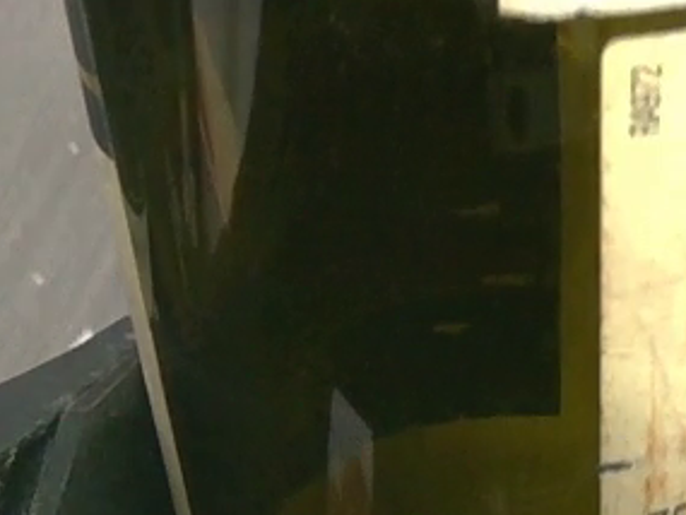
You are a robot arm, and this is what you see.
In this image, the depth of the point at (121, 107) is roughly 7.9cm.
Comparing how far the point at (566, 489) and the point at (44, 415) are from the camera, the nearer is the point at (566, 489).
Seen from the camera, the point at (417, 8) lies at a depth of 6.2cm.
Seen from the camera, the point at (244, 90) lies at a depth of 7.0cm.
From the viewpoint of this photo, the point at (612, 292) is 7.0cm away.
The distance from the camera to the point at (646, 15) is 6.1cm.
